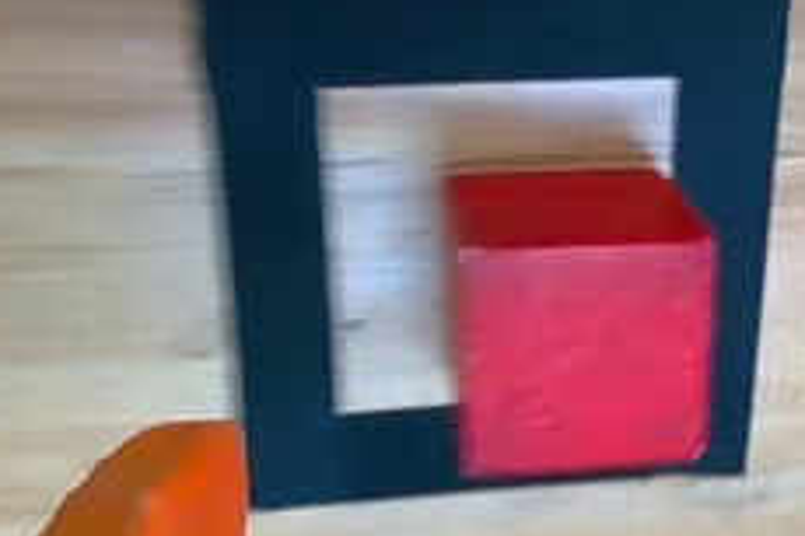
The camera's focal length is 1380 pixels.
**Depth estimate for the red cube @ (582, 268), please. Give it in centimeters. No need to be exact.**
21 cm

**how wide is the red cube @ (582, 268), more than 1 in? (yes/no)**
Yes

